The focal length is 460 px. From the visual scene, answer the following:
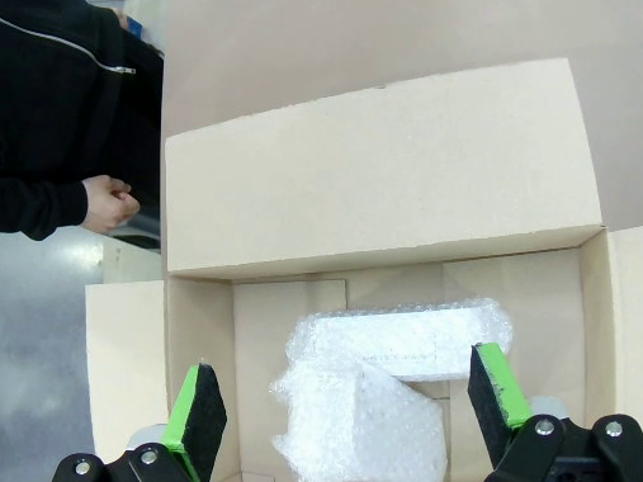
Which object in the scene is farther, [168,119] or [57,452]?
[57,452]

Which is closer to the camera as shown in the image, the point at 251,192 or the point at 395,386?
the point at 395,386

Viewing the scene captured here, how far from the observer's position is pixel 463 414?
14.73 inches

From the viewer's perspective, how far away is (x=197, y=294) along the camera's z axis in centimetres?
42.0

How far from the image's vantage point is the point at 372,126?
1.067 feet

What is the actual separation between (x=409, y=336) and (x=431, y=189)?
10.8 centimetres

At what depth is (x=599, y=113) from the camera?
36.5 centimetres

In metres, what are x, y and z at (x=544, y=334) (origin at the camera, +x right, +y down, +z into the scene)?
(0.192, 0.080, 0.358)

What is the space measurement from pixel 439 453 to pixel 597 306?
0.563 feet

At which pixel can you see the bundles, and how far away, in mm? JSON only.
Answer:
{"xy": [354, 428], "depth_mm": 264}

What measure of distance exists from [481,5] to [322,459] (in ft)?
1.442

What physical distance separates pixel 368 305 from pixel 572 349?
0.624 feet

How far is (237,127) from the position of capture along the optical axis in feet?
1.200

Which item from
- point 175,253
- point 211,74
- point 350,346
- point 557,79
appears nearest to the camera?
point 557,79

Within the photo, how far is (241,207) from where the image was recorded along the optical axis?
0.358m

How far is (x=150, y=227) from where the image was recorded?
47.59 inches

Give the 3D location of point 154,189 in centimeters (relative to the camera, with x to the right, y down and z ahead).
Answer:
(-31.6, -9.7, 82.6)

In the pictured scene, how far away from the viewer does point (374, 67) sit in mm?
449
